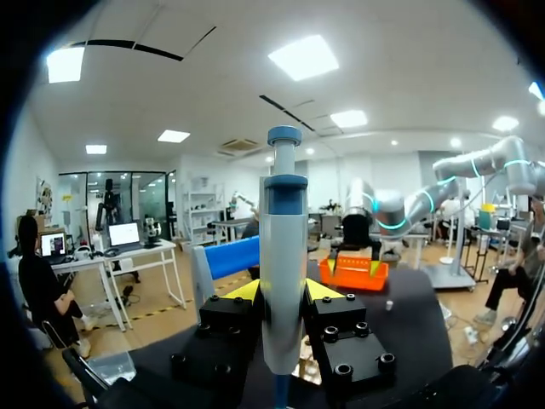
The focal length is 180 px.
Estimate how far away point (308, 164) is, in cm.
591.0
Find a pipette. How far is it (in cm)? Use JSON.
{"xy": [283, 265], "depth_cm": 7.9}
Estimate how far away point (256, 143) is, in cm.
428.0
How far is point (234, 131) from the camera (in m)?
3.380
